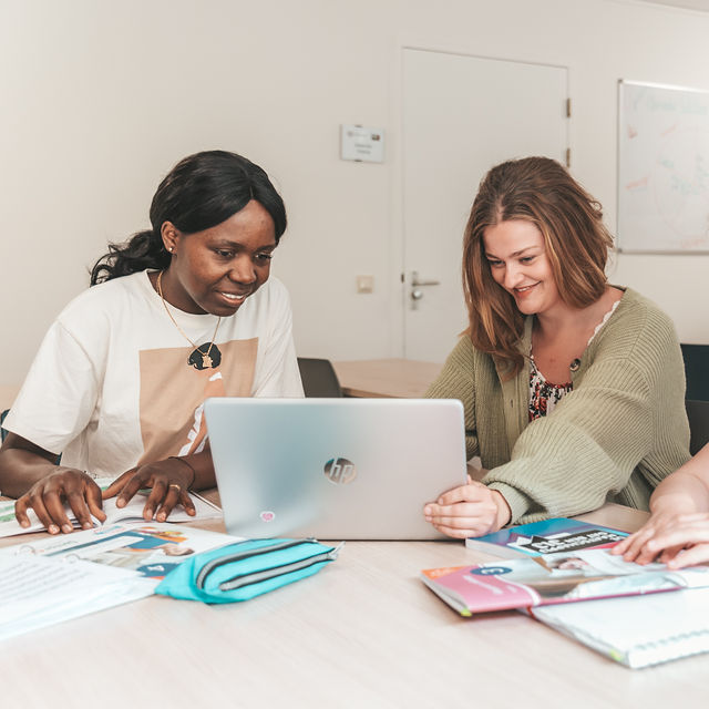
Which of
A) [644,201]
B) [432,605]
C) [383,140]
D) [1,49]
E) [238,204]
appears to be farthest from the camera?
[644,201]

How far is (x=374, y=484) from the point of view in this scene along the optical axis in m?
0.97

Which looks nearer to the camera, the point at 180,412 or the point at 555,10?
the point at 180,412

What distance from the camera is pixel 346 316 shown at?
3.85 m

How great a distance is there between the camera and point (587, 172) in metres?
4.43

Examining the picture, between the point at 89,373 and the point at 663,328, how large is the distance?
1008 millimetres

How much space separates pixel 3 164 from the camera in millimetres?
3150

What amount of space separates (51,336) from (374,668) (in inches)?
37.7

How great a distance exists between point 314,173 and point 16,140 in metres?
1.30

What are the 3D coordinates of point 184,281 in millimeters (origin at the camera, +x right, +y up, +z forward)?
(-311, 133, 1442)

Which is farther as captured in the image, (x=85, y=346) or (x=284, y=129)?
(x=284, y=129)

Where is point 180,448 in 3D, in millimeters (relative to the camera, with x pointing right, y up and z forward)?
(-328, -176, 1483)

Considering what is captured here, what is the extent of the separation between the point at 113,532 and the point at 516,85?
376 centimetres

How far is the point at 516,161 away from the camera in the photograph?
5.08 feet

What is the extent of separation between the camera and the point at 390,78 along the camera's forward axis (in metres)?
3.86

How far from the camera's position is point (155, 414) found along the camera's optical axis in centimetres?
145

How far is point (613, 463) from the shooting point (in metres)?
1.19

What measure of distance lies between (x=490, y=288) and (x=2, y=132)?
2.42 meters

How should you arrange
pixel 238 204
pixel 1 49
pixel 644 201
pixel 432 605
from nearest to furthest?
1. pixel 432 605
2. pixel 238 204
3. pixel 1 49
4. pixel 644 201

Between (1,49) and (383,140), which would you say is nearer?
(1,49)

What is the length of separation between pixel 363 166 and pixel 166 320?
252 cm

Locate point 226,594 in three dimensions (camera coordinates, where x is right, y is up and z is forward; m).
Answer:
(-0.13, -0.25, 0.81)

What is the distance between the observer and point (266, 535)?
3.32 feet
